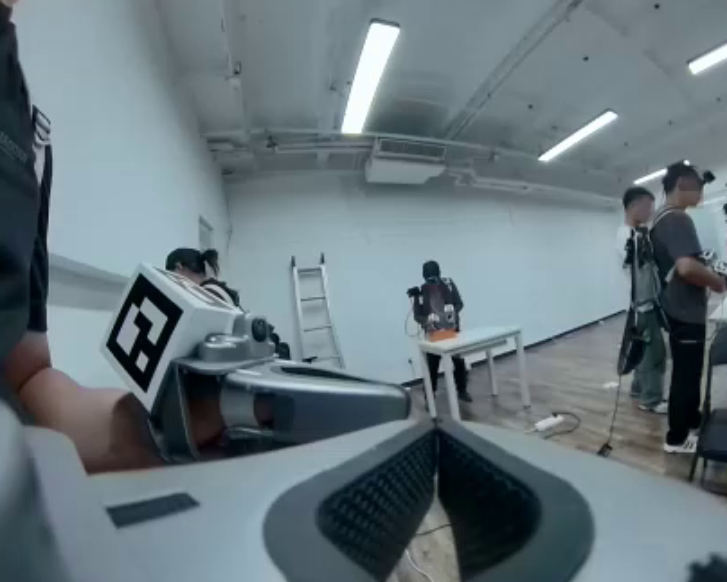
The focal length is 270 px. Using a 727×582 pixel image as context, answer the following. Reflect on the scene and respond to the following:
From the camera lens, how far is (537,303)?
380.5 centimetres

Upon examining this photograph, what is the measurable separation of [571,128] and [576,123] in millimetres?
145

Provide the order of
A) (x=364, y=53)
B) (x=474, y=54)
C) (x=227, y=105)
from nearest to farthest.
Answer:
(x=364, y=53) < (x=474, y=54) < (x=227, y=105)

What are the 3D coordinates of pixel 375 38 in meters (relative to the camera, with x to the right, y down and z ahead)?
(-0.032, -1.626, 1.408)

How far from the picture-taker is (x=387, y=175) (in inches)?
133.40

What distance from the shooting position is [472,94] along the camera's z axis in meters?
2.537

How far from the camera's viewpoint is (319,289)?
3.623m

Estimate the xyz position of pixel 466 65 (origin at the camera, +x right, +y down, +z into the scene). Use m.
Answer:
(0.904, -2.318, 2.137)

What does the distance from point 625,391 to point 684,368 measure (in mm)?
1182

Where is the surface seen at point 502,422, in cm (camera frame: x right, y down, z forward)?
(113.9, 115.9, 198.2)

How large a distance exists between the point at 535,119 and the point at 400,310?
3425 millimetres

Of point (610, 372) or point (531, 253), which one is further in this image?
point (531, 253)

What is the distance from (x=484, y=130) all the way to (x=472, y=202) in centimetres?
112.1

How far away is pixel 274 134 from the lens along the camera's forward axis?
303.9 cm

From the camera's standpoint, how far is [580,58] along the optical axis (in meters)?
1.794

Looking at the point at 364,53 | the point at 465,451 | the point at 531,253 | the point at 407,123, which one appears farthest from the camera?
the point at 531,253

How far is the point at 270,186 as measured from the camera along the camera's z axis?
3.615 m

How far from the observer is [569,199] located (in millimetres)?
3947

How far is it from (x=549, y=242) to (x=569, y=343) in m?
1.793

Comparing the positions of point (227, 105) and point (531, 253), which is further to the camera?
point (531, 253)

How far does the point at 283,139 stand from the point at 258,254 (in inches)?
57.31

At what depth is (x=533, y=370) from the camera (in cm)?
284.1
